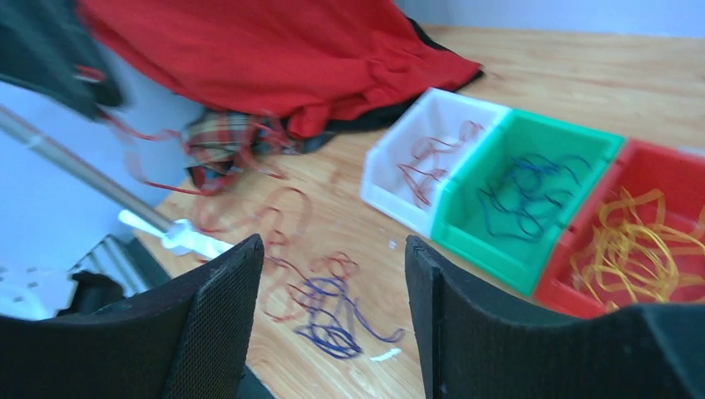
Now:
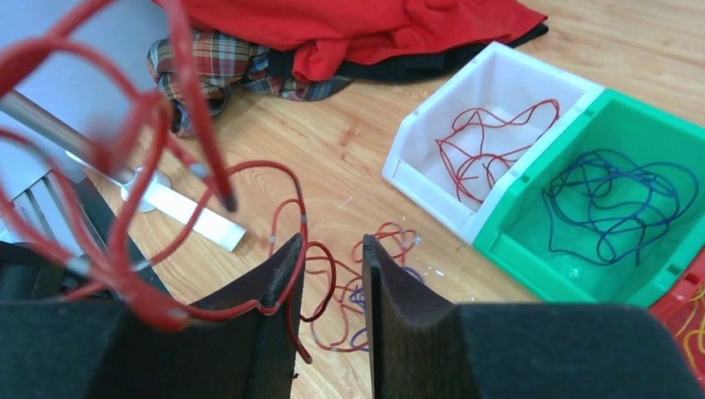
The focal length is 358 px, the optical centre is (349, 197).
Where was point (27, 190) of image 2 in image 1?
[91, 253]
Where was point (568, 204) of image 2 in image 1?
[506, 199]
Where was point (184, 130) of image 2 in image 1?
[210, 189]
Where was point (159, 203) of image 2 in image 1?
[192, 246]
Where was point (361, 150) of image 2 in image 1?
[347, 185]
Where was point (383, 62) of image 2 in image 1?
[360, 116]
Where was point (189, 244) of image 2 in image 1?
hidden
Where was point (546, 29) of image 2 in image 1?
[482, 73]
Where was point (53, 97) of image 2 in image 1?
[111, 176]
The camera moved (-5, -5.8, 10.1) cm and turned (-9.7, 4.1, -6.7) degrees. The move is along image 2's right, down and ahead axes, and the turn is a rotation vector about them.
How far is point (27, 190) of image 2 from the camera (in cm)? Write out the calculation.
Same point in image 1: (91, 253)
Lens distortion: small
Corrected for the turn = (91, 253) rotated by (9.7, -4.1, 6.7) degrees = (50, 160)
Shift in y = 160 - 190 = -30 px
Pixels from centre = 160 - 197 = -37 px
Depth = (focal length × move down - pixels from centre × move ahead) / shift = (358 × (-5.8) - (-37) × 10.1) / (-30) = (-2076.4 - (-373.7)) / (-30) = -1702.7 / (-30) = 56.8 cm
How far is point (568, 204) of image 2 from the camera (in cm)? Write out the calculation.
Same point in image 1: (506, 199)
Lens distortion: small
Corrected for the turn = (506, 199) rotated by (9.7, -4.1, 6.7) degrees = (480, 155)
Shift in x = 480 - 568 = -88 px
Pixels from centre = 480 - 349 = 131 px
Depth = (focal length × move right - pixels from centre × move ahead) / shift = (358 × (-5) - 131 × 10.1) / (-88) = (-1790 - 1323.1) / (-88) = -3113.1 / (-88) = 35.4 cm
